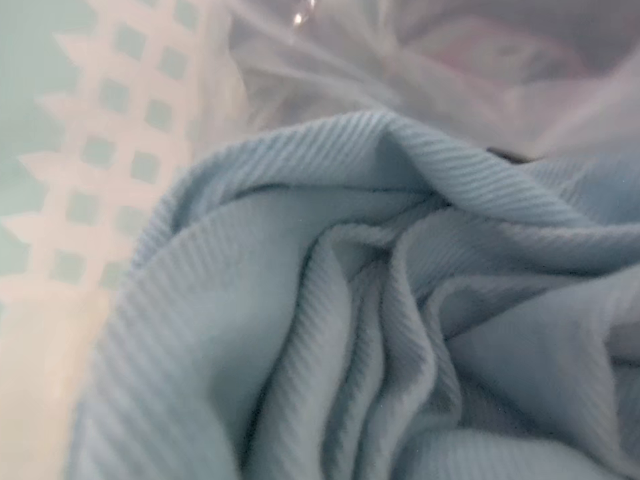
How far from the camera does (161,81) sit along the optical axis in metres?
0.53

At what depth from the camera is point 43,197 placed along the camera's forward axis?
1.551 ft

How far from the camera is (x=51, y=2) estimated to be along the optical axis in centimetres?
46.1

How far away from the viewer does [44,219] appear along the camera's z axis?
475 millimetres

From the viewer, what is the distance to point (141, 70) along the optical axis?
0.52 meters

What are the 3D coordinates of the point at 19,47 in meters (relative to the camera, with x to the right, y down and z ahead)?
(-0.297, -0.178, 0.449)

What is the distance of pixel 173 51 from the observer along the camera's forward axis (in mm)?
534

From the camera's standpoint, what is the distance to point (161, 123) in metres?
0.53

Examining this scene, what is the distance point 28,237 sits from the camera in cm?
46.9

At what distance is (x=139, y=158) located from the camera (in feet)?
1.72
